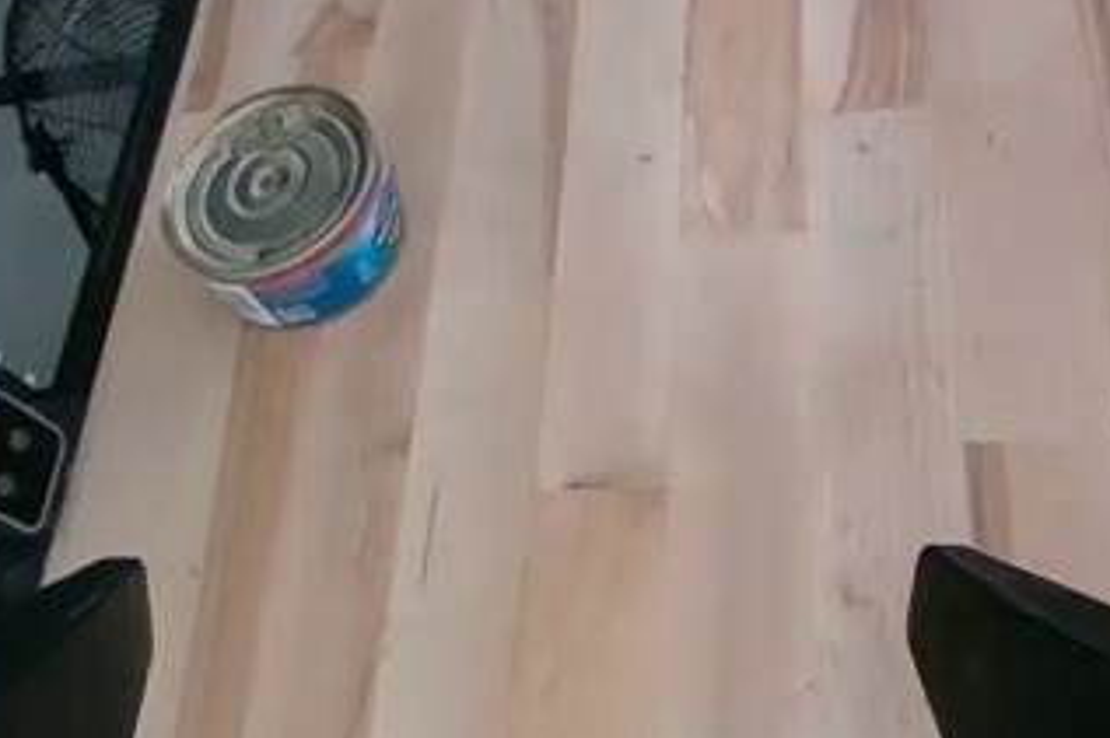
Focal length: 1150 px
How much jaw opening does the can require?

91 mm.

